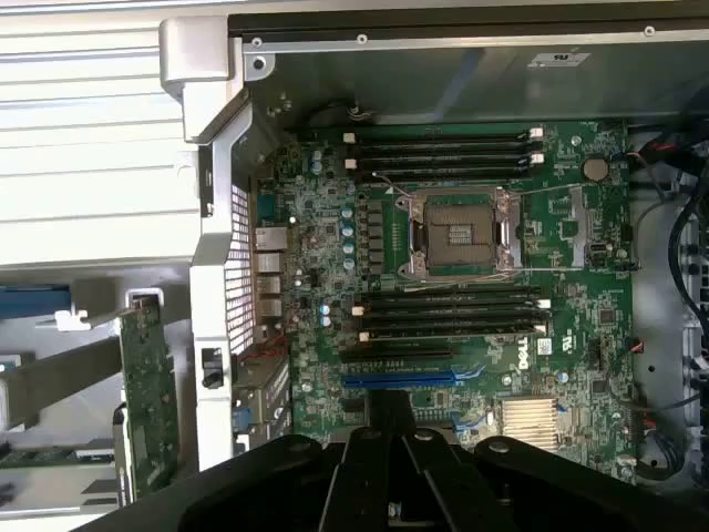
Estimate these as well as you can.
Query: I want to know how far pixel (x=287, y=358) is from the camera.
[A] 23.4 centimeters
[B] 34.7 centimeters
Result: [B]
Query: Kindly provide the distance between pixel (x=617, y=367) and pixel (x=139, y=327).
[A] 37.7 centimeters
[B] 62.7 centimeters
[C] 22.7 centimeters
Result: [A]
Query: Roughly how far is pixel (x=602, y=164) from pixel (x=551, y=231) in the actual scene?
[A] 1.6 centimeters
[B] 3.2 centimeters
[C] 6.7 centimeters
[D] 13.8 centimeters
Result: [C]
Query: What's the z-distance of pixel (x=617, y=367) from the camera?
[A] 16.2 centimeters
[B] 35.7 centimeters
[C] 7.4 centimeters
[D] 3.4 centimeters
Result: [B]
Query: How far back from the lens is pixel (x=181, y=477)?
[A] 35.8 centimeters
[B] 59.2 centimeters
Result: [A]
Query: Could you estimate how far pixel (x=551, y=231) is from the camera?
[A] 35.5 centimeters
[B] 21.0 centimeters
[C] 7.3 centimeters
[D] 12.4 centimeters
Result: [A]
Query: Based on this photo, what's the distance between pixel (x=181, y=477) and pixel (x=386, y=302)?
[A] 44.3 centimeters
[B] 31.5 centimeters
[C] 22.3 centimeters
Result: [C]
